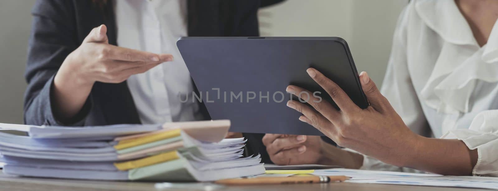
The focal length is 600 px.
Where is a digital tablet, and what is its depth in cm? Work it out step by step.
Pixel: (266, 78)
Edge pixels: (191, 76), (358, 78)
Apparent size = √((358 - 191)² + (78 - 76)²) = 167 px
Physical size ≈ 23.5 cm
Distance = focal length × physical size / apparent size = 600 × 23.5 / 167 = 84.4 cm
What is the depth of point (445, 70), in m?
1.159
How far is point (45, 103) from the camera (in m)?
1.144
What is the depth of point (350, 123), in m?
0.817
